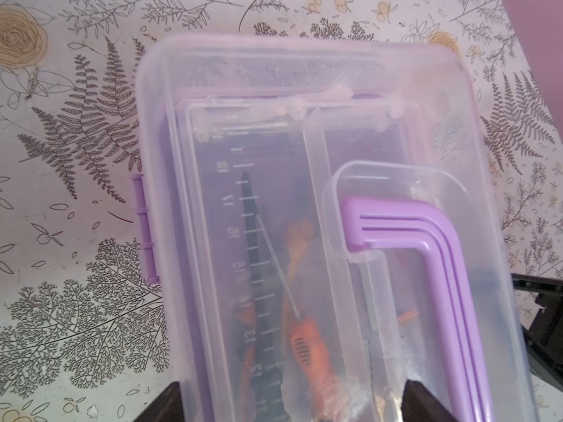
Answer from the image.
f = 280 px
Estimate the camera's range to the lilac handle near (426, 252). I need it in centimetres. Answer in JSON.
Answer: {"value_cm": 9.3}
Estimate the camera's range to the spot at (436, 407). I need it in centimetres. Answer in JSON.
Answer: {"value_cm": 7.1}
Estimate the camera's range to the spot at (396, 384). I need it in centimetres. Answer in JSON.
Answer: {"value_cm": 13.4}
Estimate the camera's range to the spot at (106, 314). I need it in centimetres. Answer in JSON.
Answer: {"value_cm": 18.6}
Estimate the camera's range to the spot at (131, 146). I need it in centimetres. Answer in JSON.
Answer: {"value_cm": 20.9}
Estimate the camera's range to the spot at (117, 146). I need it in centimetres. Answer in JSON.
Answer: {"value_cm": 20.7}
